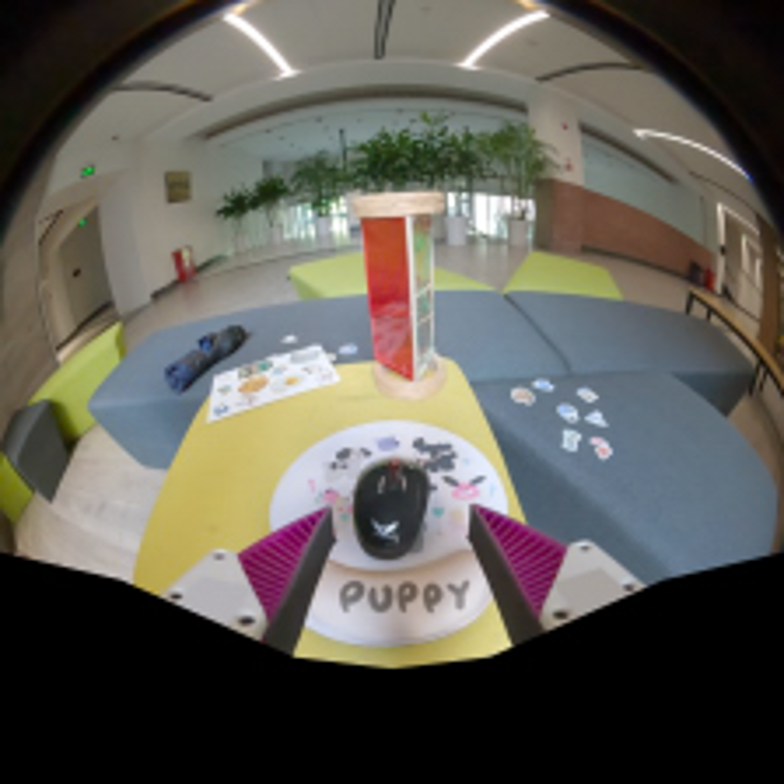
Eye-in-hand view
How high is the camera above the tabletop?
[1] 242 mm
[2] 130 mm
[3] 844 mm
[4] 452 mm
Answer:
1
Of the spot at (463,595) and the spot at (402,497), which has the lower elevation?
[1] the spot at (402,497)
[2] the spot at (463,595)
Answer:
2
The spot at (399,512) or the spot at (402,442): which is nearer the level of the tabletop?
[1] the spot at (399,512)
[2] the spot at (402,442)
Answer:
2
